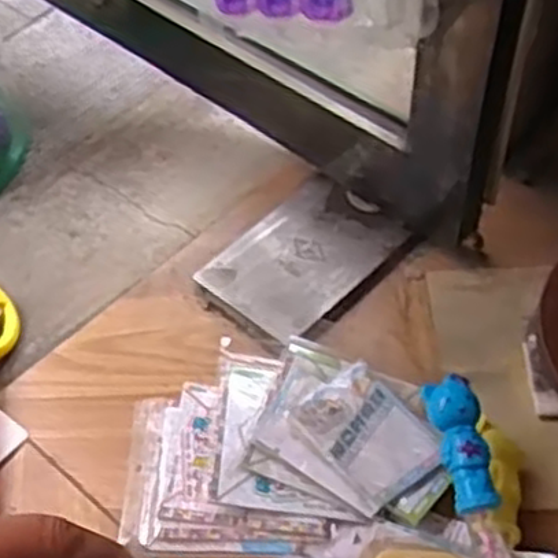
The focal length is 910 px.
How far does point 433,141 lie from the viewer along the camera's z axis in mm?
840

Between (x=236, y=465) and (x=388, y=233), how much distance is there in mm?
310

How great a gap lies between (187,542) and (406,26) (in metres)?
0.455

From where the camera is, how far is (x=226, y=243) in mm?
956

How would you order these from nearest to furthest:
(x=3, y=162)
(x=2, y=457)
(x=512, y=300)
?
(x=2, y=457), (x=512, y=300), (x=3, y=162)

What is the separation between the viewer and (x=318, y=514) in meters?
0.747

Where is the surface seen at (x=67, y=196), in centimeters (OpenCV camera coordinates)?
(-24.4, -9.4, 106.0)

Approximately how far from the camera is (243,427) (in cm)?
78.6

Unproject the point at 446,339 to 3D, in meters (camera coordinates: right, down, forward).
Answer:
(0.159, 0.058, 0.875)

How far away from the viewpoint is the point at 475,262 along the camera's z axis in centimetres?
93.1

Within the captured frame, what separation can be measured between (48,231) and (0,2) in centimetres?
54.2

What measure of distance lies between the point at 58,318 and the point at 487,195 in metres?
0.438

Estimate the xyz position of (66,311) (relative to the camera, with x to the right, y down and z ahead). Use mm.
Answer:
(-216, 34, 920)

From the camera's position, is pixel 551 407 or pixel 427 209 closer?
pixel 551 407

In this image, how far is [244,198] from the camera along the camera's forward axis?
3.277ft

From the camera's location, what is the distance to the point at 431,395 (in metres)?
0.732

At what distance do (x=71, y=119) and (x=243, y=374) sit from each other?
21.21 inches

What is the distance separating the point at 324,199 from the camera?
3.205 feet

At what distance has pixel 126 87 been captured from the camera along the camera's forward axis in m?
1.242

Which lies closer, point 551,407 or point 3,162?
point 551,407

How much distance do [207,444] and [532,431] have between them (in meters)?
0.284

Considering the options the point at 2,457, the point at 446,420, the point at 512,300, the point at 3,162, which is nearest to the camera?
the point at 446,420

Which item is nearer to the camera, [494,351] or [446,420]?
[446,420]
